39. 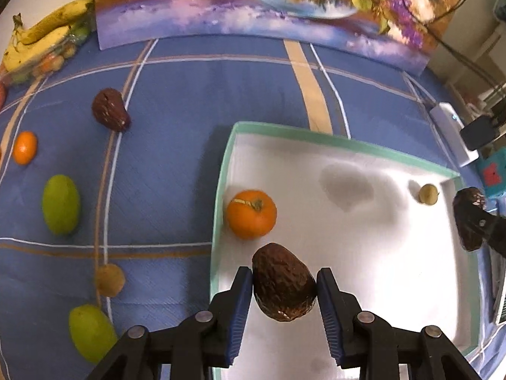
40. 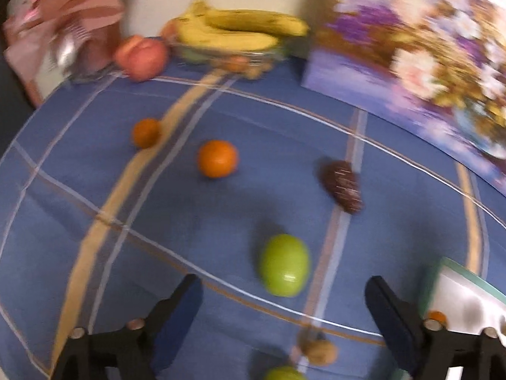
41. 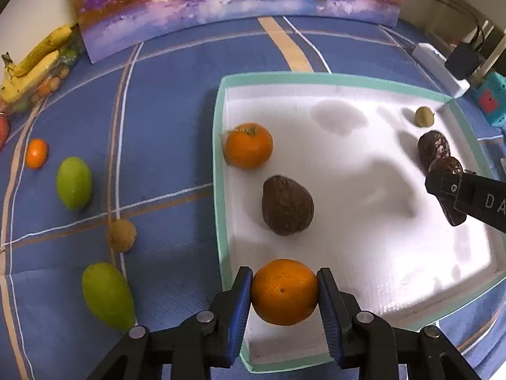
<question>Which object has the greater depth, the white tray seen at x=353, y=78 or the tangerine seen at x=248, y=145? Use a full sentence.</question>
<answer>Given the white tray seen at x=353, y=78 and the tangerine seen at x=248, y=145, the farther one from the lens is the white tray.</answer>
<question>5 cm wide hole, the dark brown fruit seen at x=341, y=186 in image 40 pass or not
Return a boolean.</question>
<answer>true</answer>
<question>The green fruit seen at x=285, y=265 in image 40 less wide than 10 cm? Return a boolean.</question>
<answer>true</answer>
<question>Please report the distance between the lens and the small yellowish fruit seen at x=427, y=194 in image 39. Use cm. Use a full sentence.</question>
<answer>Measured from the camera, the small yellowish fruit seen at x=427, y=194 in image 39 is 22.2 cm away.</answer>
